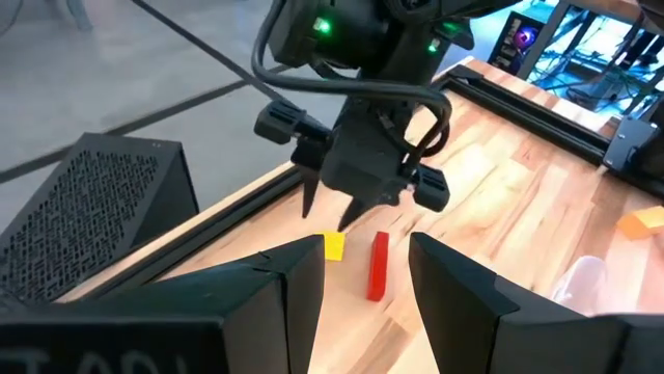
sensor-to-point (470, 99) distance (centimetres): 66.7
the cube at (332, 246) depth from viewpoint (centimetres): 38.8
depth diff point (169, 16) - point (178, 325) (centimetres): 261.5
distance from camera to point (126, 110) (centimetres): 183.9
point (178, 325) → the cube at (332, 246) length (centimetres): 35.7
